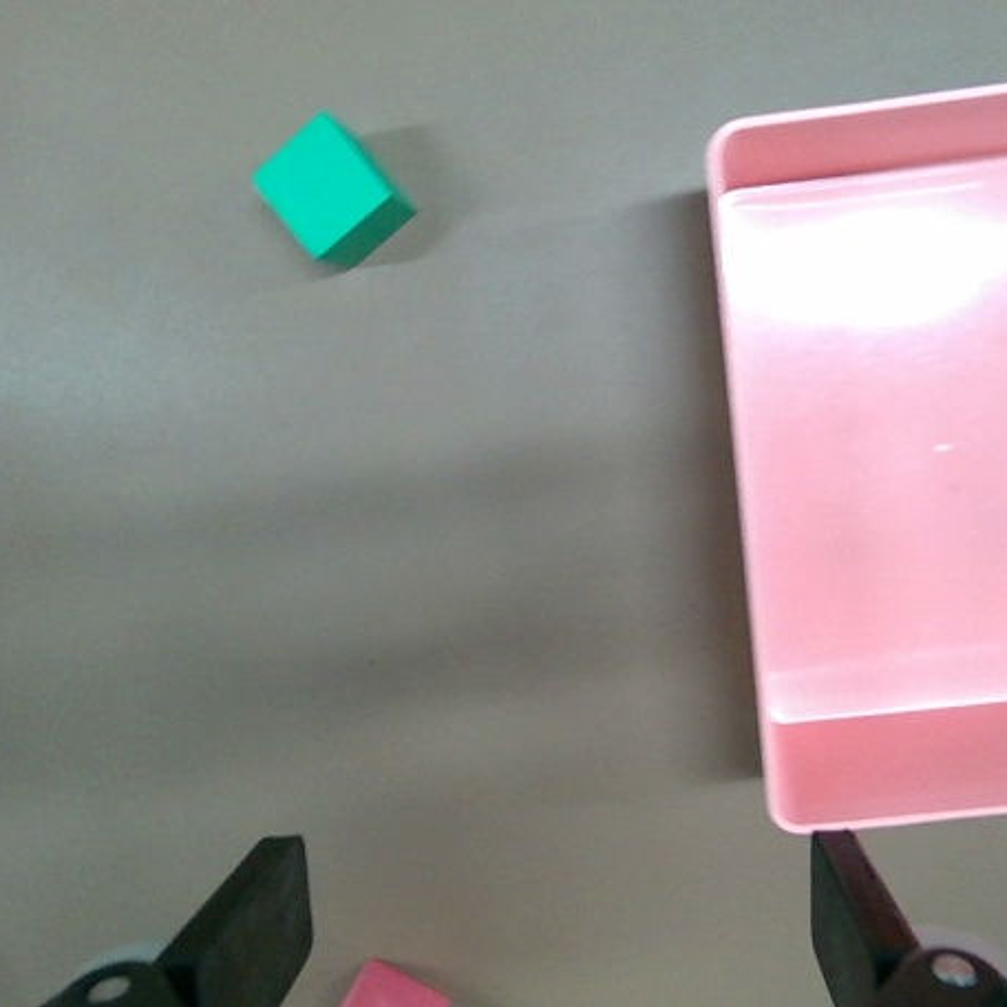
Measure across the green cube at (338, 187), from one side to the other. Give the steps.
True size ≈ 5.2 cm
Edges: (289, 231), (372, 159)
Size in pixels = √((372 - 289)² + (231 - 159)²) = 110 px
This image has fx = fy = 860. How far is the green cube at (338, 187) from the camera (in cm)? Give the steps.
Distance = focal length × true size / size in pixels = 860 × 5.2 / 110 = 40.7 cm
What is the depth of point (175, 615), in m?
0.50
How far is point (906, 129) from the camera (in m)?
0.37
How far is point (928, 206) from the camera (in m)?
0.44
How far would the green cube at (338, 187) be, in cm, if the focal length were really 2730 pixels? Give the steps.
Distance = focal length × true size / size in pixels = 2730 × 5.2 / 110 = 129.1 cm
